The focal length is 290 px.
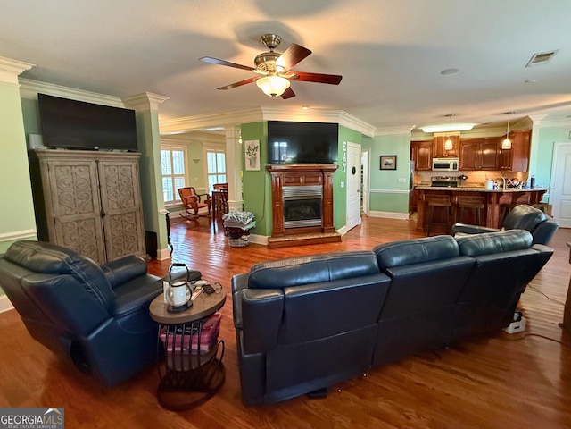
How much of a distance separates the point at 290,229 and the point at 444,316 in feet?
12.2

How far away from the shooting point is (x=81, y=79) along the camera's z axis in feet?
11.7

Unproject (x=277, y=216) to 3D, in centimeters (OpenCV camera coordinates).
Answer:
(-14, 4, 551)

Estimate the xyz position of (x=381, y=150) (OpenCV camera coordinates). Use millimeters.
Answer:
(2757, -1834, 8281)

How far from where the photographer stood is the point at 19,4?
1966mm

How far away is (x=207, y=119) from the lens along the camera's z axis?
596cm

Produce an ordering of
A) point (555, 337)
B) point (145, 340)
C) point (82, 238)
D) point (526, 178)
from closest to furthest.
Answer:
point (145, 340)
point (555, 337)
point (82, 238)
point (526, 178)

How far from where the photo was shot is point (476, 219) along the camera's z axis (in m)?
5.86

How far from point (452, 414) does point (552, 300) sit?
2.38 metres

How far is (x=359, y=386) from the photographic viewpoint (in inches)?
77.0

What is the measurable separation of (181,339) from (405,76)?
368 cm

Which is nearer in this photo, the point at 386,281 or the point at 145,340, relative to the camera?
the point at 386,281

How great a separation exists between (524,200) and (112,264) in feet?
23.2

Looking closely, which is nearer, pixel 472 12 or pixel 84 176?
pixel 472 12

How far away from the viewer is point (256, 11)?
2066 millimetres

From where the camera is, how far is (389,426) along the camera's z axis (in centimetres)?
165

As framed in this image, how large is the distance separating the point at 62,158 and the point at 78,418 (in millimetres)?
3062

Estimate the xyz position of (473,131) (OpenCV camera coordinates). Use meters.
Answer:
(5.40, -2.37, 8.28)

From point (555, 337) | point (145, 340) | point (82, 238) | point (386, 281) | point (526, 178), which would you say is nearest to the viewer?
point (386, 281)

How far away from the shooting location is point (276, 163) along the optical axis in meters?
5.40

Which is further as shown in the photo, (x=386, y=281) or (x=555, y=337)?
(x=555, y=337)

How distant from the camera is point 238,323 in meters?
1.77

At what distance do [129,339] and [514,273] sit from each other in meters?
2.78
